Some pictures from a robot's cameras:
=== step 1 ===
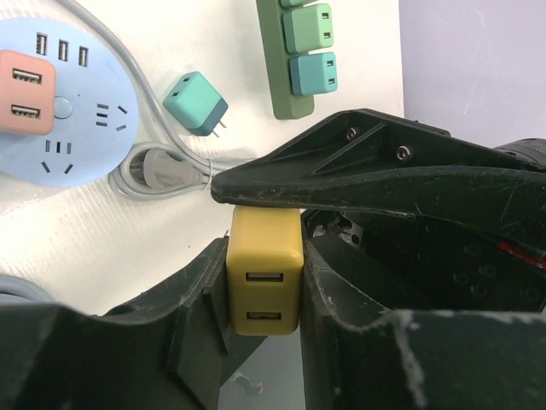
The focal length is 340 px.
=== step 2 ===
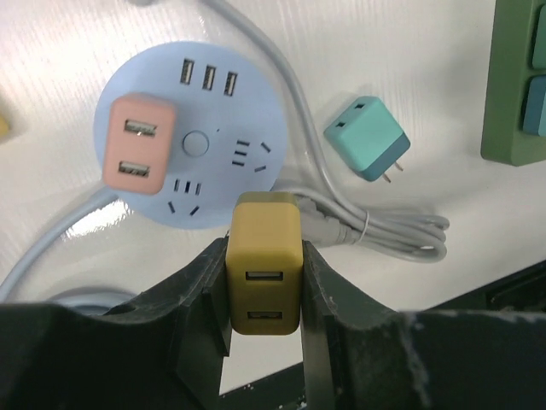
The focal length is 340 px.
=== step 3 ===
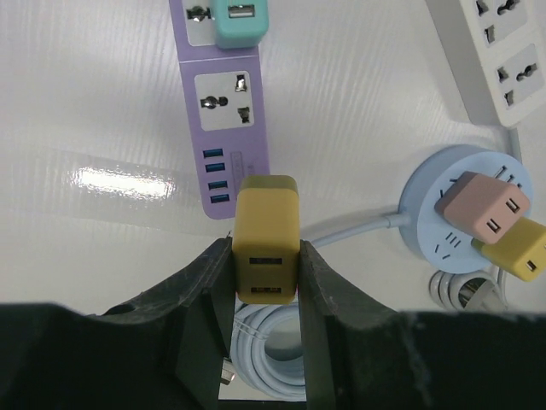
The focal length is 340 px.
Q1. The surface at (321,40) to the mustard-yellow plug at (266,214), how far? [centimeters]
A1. Roughly 16.3 cm.

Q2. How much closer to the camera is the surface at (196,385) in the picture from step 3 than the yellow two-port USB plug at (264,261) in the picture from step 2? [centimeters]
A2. 3.3 cm.

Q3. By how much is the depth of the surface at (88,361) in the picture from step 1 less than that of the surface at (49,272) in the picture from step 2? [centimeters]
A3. 17.7 cm.

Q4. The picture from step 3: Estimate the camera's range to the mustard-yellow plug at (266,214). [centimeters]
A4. Roughly 13.1 cm.

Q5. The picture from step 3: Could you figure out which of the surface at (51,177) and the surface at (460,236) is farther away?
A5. The surface at (460,236).

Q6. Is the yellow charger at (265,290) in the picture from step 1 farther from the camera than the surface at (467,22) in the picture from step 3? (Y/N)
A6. N.

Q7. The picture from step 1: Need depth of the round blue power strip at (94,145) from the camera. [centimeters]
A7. Roughly 23.9 cm.

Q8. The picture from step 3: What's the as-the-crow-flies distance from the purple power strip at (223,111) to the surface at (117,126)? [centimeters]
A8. Roughly 7.9 cm.

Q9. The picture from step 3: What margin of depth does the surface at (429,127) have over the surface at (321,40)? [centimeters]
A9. Roughly 3.6 cm.

